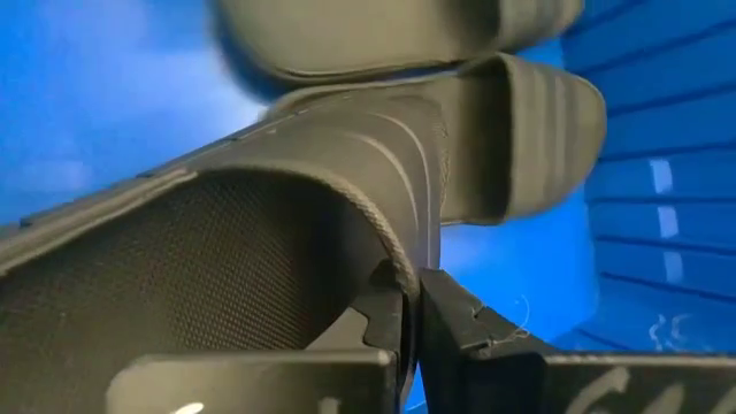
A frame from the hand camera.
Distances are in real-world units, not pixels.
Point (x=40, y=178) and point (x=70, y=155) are 1.6 cm apart.
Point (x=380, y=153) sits 10.4 cm from the camera.
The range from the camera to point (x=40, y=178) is 17.3 cm.
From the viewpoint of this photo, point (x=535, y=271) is 28.6 cm away.
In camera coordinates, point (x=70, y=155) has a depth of 17.7 cm.
